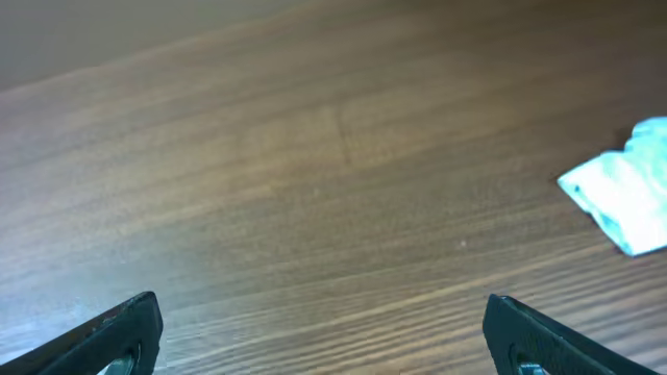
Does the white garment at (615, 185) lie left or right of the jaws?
right

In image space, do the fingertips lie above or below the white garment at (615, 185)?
below

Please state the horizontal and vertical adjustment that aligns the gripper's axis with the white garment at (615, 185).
right 0.188 m, then down 0.021 m

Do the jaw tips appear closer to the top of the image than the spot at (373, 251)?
no

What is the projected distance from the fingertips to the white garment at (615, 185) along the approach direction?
0.132 m

